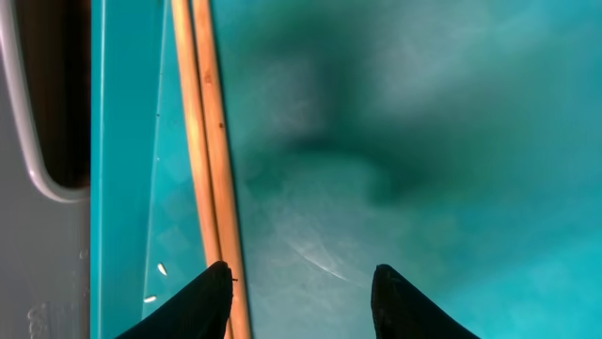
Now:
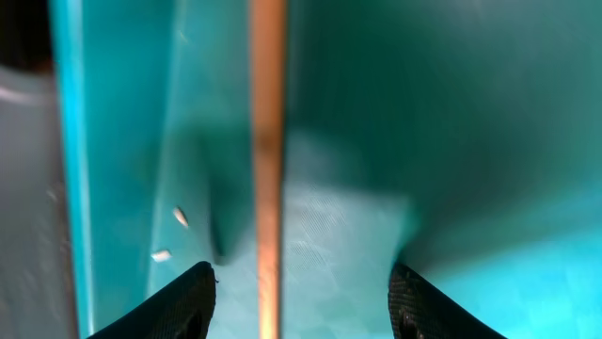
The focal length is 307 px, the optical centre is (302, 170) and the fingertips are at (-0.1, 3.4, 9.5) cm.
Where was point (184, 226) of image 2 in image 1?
[164, 274]
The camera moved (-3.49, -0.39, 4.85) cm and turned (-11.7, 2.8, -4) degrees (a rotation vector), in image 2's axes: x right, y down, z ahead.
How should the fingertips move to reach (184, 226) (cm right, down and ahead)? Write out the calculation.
Same point in image 1: (164, 274)
Lens distortion: small
Without the rotation = (164, 274) rotated by (11.7, -2.8, 4) degrees = (147, 199)
Shift in x = 147 - 184 = -37 px
Pixels from centre = 147 - 302 = -155 px
Depth = (focal length * move right - pixels from centre * move ahead) / shift = (307 * (-3.49) - (-155) * 4.85) / (-37) = (-1071.43 - (-751.75)) / (-37) = -319.68 / (-37) = 8.6 cm
Right of the camera = (x - centre x) * depth / focal length = (184 - 302) * 8.6 / 307 = -3.3 cm
Down from the camera = (y - centre y) * depth / focal length = (226 - 170) * 8.6 / 307 = 1.6 cm
Offset = (right, down, depth) - fingertips = (-3.3, 1.6, 8.6) - (-0.1, 3.4, 9.5) = (-3.2, -1.8, -0.9) cm
Between the fingers? no
